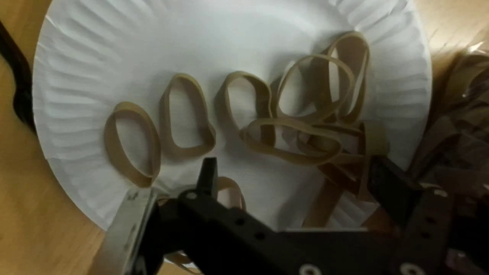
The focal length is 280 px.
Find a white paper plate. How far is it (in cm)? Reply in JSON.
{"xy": [116, 45], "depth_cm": 15.5}
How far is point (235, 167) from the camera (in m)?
0.191
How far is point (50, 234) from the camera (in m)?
0.205
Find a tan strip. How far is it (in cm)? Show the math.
Position in the image: (178, 153)
Edge pixels: (170, 81), (195, 157)
Span in pixels = sqrt((195 - 170)^2 + (157 - 81)^2) = 80 px
True span ≈ 5.0 cm
Distance from the camera = focal length * true span / span in pixels = 280 * 5.0 / 80 = 17.5 cm
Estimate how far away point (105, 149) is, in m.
0.175
